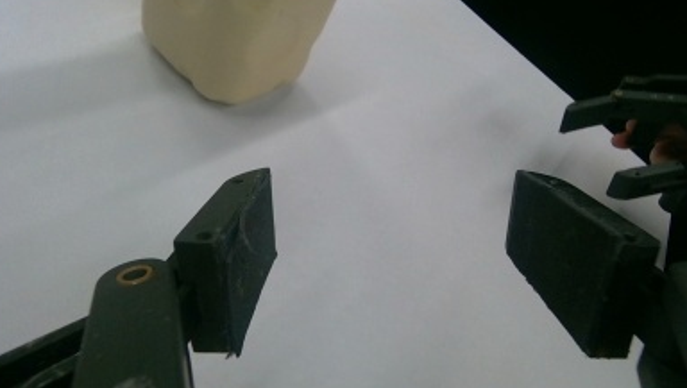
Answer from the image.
Who's farther from the camera here, the surface at [24, 108] or the surface at [283, 65]?
The surface at [283, 65]

What's the range from the camera to the surface at [471, 290] in mm?
Approximately 238 mm

Camera distance of the surface at [18, 70] in mm?
Approximately 194 mm

What distance separates the surface at [426, 258] from the camera in mm?
Approximately 238 mm

does the surface at [279, 226] sit further than 300 mm away from the lens
No

how far apart the surface at [195, 13] and the surface at [279, 226]
Report lengths in mm.
Approximately 114 mm

What distance separates the surface at [195, 13] from the camera in mm?
Approximately 191 mm

Compute the norm of the vector from the surface at [18, 70] to the surface at [471, 290]. Report lengths in mm.
Approximately 272 mm

